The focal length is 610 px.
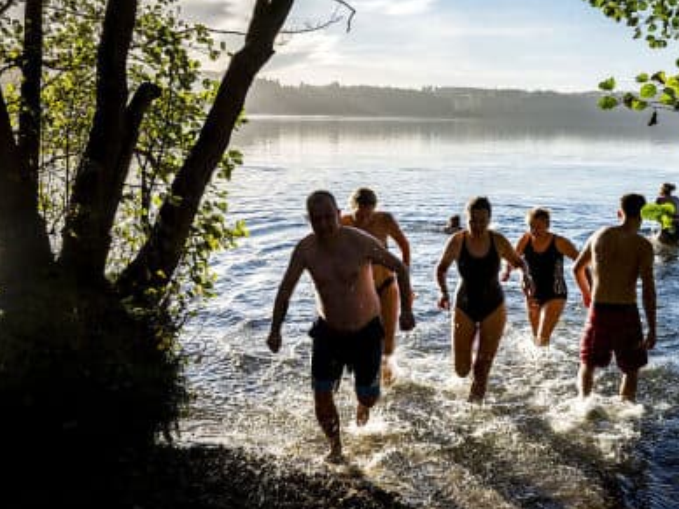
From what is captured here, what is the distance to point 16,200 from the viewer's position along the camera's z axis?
5903 mm

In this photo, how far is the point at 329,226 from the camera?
5.29 m

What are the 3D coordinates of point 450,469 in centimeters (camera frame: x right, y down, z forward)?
(110, 212, 593)

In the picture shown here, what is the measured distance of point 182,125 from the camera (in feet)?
20.2

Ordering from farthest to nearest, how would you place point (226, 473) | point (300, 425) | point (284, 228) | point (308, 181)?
point (308, 181) → point (284, 228) → point (300, 425) → point (226, 473)

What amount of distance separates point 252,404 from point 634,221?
5040mm

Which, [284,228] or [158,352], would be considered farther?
[284,228]

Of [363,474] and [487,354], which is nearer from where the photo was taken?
[363,474]

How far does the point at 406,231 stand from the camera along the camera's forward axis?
2181cm

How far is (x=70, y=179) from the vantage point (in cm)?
690

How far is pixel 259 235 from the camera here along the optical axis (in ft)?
68.9

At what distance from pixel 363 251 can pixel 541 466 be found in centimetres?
286

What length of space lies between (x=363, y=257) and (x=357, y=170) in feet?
130

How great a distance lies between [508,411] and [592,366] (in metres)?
1.15

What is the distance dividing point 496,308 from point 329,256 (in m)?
2.57

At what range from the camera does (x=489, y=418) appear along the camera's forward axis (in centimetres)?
711

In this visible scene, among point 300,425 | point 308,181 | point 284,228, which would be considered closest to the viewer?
point 300,425

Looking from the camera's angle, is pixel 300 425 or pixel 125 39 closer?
pixel 125 39

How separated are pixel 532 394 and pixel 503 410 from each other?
2.42 feet

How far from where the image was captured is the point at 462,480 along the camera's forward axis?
18.8 feet

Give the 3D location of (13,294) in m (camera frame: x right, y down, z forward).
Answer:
(-2.82, 0.35, 5.47)

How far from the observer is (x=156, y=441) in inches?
217

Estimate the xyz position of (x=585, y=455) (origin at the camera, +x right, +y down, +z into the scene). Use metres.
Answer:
(2.57, 2.10, 6.21)
